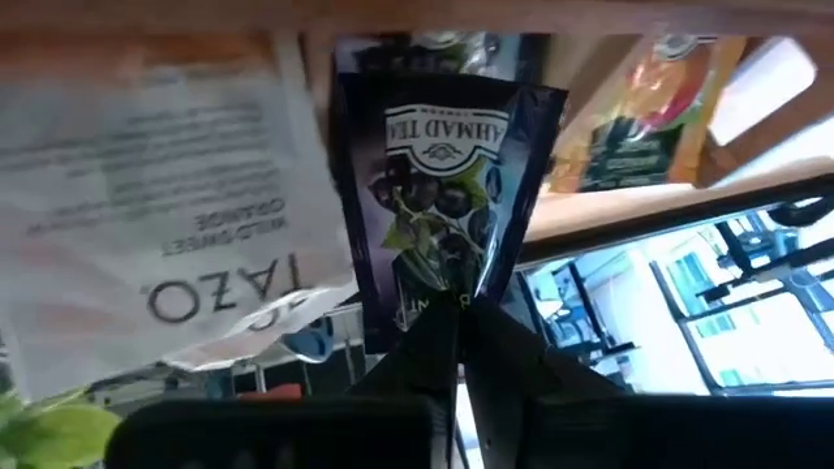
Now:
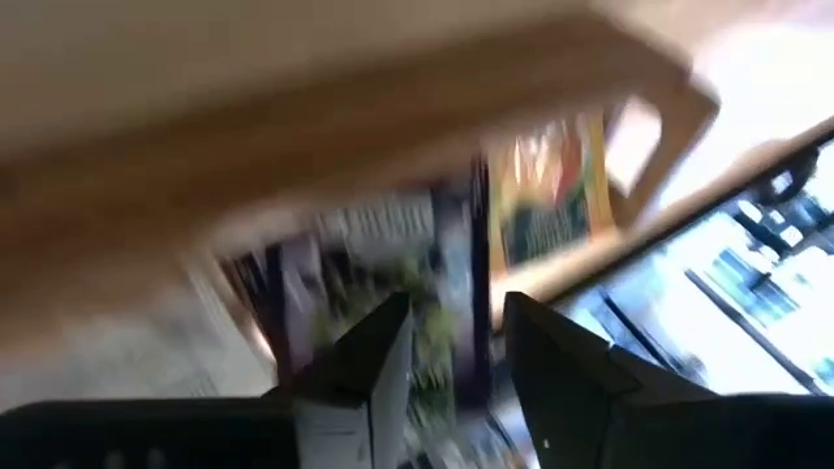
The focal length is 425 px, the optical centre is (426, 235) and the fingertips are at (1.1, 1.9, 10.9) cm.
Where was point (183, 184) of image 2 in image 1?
out of view
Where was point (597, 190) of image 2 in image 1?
[698, 131]
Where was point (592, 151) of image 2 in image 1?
[716, 77]
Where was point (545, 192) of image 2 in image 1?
[653, 107]
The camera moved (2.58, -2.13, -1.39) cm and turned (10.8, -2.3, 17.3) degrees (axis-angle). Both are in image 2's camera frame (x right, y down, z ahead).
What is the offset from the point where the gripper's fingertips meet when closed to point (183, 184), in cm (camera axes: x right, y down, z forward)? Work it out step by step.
Match in image 1: out of view, so can't triangulate
Depth ≈ 10.0 cm
Right of the camera = (x - centre x) * depth / focal length = (183 - 426) * 10.0 / 425 = -5.7 cm
Down from the camera = (y - centre y) * depth / focal length = (184 - 235) * 10.0 / 425 = -1.2 cm
Offset = (right, down, depth) - fingertips = (-5.7, -1.2, 10.0) - (1.1, 1.9, 10.9) = (-6.8, -3.1, -0.9) cm
Would closing now pinch that exact spot? no
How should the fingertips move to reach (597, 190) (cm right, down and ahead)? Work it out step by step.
Match in image 1: (698, 131)
Lens distortion: small
Without the rotation = (698, 131) rotated by (-10.8, 2.3, -17.3) degrees = (679, 134)
Disparity in x = 679 - 597 = 82 px
Pixels from centre = 679 - 426 = 253 px
Depth = (focal length * move right - pixels from centre * move ahead) / disparity = (425 * 2.58 - 253 * (-1.39)) / 82 = (1096.5 - (-351.67)) / 82 = 1448.17 / 82 = 17.7 cm
Right of the camera = (x - centre x) * depth / focal length = (597 - 426) * 17.7 / 425 = 7.1 cm
Down from the camera = (y - centre y) * depth / focal length = (190 - 235) * 17.7 / 425 = -1.9 cm
Offset = (right, down, depth) - fingertips = (7.1, -1.9, 17.7) - (1.1, 1.9, 10.9) = (6.0, -3.8, 6.8) cm
Would closing now pinch that exact spot? no
